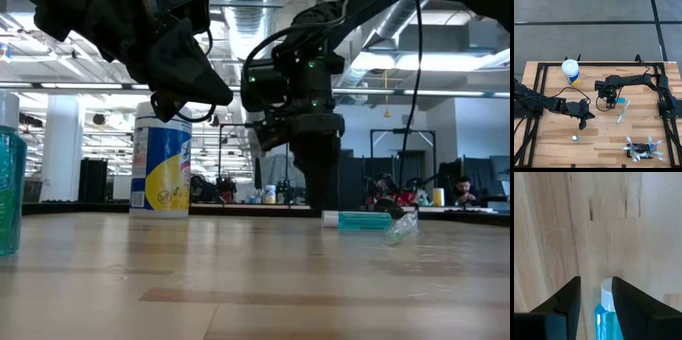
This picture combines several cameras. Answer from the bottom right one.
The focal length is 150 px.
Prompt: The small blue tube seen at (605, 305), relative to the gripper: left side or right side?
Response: Right.

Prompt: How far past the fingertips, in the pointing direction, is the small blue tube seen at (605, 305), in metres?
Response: Around 0.016m.

